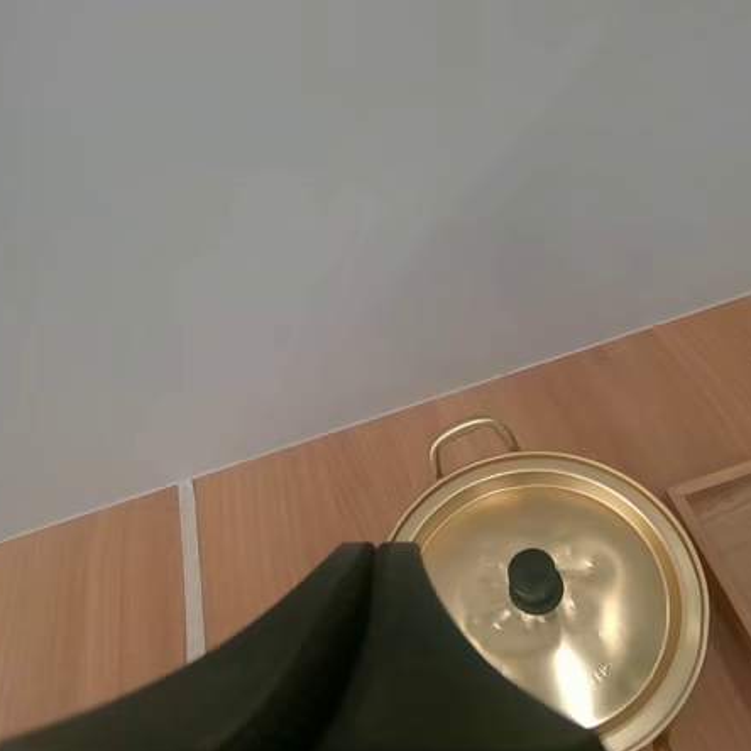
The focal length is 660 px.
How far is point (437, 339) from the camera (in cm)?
47.3
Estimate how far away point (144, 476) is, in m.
0.494
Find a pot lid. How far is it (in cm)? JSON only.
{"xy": [555, 591], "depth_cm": 32.7}
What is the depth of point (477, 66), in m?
0.333
